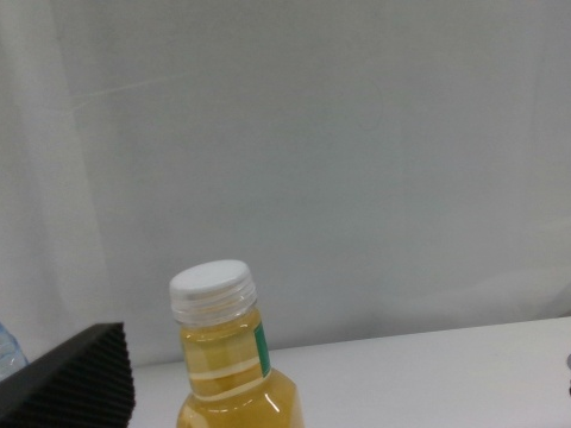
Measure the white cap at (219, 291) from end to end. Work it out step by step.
Actual size ≈ 3.8 cm
Opposite edges: (171, 303), (253, 283)
Apparent size = √((253 - 171)² + (303 - 283)²) = 84 px
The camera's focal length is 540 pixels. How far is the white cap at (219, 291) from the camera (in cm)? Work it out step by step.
Distance = focal length · actual size / apparent size = 540 · 3.8 / 84 = 24.4 cm
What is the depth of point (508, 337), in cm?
56.1
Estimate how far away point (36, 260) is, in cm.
57.9
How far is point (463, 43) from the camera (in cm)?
51.8
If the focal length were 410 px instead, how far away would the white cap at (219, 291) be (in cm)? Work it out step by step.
Distance = focal length · actual size / apparent size = 410 · 3.8 / 84 = 18.5 cm
